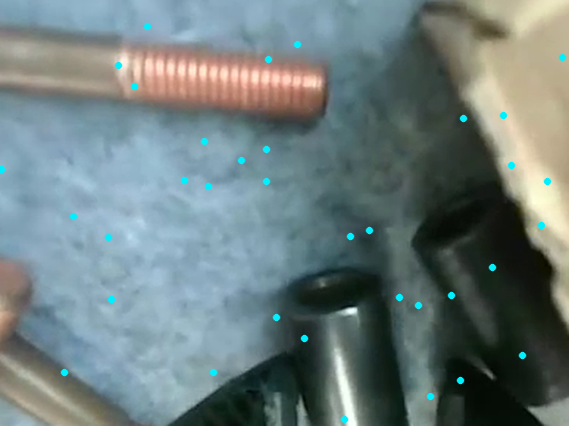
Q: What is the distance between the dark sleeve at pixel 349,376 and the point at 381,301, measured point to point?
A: 1.3cm.
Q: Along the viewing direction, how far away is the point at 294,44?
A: 10.8cm.
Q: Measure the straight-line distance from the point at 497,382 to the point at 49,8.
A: 9.5cm.
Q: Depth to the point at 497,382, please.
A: 11.0cm.
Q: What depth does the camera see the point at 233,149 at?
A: 11.3cm.
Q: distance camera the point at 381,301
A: 10.5cm.
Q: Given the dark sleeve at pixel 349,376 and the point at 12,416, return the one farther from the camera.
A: The point at 12,416.
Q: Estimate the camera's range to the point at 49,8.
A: 10.9cm.
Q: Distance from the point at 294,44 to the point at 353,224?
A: 3.2cm.
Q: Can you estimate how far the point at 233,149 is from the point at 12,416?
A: 6.9cm.
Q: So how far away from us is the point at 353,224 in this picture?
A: 11.6cm.
